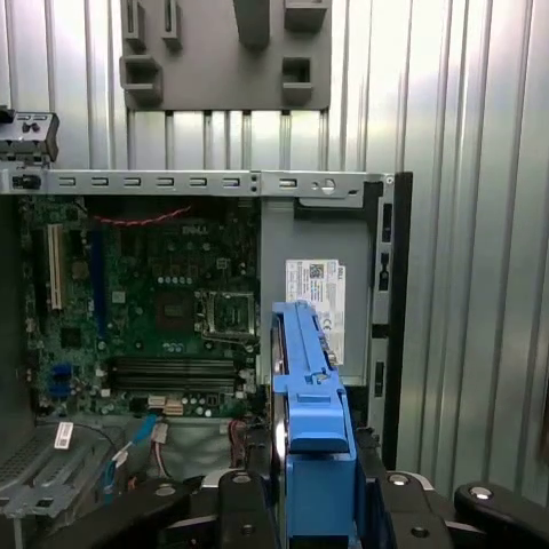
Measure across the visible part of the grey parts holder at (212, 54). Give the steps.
True span ~ 20.2 cm
Opposite edges: (122, 55), (329, 55)
Span in the image = 329 - 122 = 207 px
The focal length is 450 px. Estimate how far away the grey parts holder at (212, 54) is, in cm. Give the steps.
Distance = focal length * true span / span in the image = 450 * 20.2 / 207 = 43.9 cm
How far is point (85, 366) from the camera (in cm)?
47.7
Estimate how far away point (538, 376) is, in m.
0.49
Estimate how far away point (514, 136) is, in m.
0.46
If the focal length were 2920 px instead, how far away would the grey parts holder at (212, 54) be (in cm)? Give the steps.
Distance = focal length * true span / span in the image = 2920 * 20.2 / 207 = 284.9 cm
